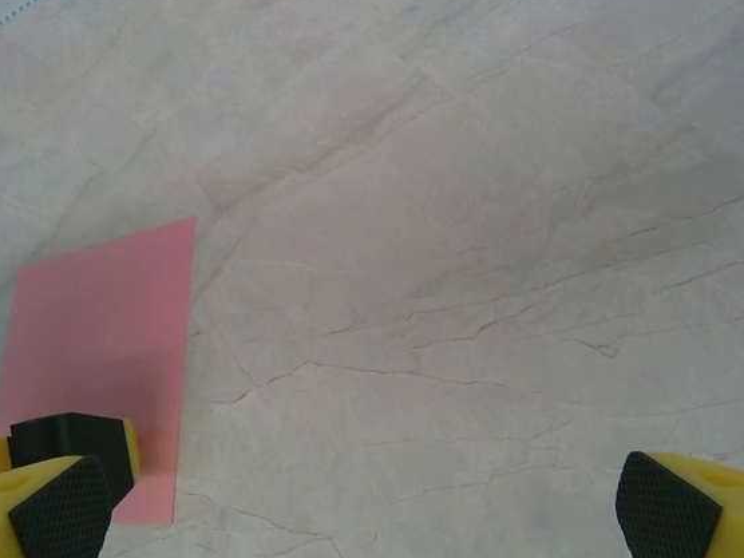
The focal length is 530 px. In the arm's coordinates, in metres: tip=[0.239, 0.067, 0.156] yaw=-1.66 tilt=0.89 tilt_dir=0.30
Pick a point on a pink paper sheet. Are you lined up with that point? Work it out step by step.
Pink paper sheet: at (97, 337)
Where the gripper would land if lowered vertically: (514, 473)
Offset right in the picture ≈ -0.273 m
Offset up in the picture ≈ 0.090 m
Picture right, in the arm's axes = (cos(yaw), sin(yaw)) = (cos(-1.66), sin(-1.66)) = (-0.089, -0.996)
Picture up, in the arm's axes = (-sin(yaw), cos(yaw)) = (0.996, -0.089)
Move = offset right × picture right + offset up × picture up = -0.273 × (-0.089, -0.996) + 0.090 × (0.996, -0.089) = (0.114, 0.264) m
Target = tip + move = (0.239, 0.067) + (0.114, 0.264) = (0.353, 0.331) m
Distance to move = √(0.114² + 0.264²) = 0.288 m
Lined up (within 0.02 m)? 0.288 ≥ 0.02, so no
